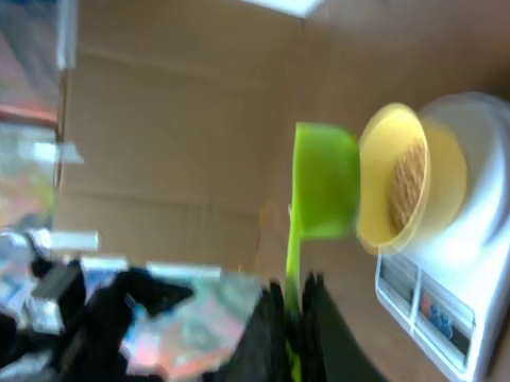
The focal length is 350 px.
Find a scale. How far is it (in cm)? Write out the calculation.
Pixel: (447, 281)
Opposite edges: (425, 353), (498, 100)
Size in pixels = √((498 − 425)² + (353 − 100)²) = 263 px
Physical size ≈ 22.4 cm
Depth = focal length × physical size / size in pixels = 350 × 22.4 / 263 = 29.8 cm
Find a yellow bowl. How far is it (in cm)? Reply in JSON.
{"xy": [395, 128], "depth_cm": 31.3}
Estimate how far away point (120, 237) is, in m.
1.038
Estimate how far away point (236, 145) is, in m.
1.044
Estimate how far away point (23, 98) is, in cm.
91.2
